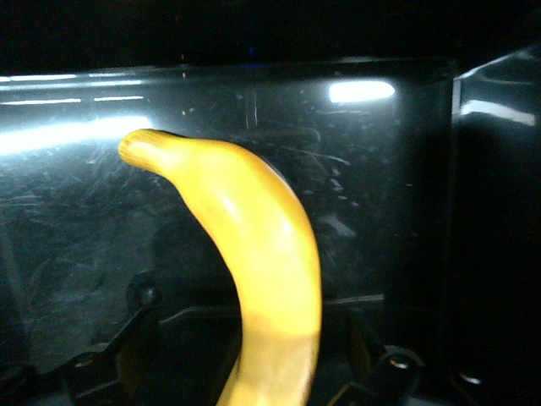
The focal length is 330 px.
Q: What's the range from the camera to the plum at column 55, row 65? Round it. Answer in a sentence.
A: I don't see a plum.
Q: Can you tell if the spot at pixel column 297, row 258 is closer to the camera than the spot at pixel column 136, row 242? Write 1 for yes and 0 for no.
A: 1
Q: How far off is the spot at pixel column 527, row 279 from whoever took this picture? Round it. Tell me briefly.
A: 5in from the camera.
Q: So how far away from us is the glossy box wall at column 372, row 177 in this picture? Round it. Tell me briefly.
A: 6in from the camera.
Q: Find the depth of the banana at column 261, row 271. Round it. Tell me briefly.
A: Roughly 5in.
